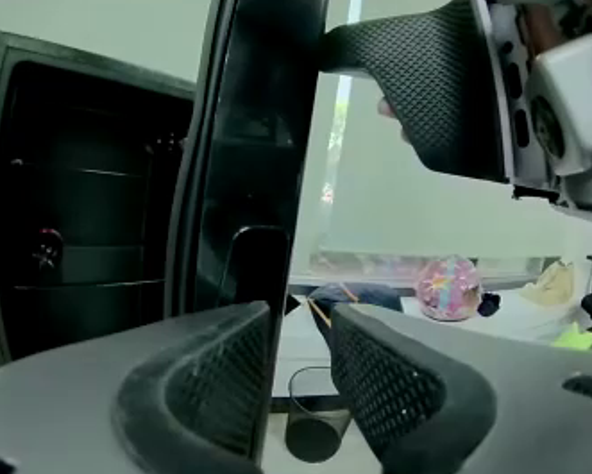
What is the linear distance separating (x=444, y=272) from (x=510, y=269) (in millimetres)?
732

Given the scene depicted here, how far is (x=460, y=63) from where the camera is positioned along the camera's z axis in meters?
0.10

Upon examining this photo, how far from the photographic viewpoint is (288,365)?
0.94m

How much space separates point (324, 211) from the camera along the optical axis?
1067 mm

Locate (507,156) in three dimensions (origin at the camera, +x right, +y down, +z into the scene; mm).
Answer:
(92, -30, 96)

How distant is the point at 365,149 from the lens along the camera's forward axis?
3.335ft

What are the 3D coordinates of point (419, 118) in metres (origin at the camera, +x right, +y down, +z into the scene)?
(0.059, -0.053, 0.111)

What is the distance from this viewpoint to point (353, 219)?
1090 mm

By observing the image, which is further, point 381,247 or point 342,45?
point 381,247

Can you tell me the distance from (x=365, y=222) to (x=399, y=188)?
20.6 centimetres

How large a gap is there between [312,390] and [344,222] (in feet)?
2.07

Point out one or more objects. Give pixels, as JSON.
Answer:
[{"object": "fridge door", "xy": [254, 165]}]

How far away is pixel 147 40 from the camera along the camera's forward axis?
770mm

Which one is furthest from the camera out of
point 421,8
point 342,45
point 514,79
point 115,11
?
point 421,8

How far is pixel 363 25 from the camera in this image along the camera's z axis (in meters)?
0.11

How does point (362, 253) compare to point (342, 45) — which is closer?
point (342, 45)

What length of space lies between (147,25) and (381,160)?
109.2 cm

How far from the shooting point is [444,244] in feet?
3.90
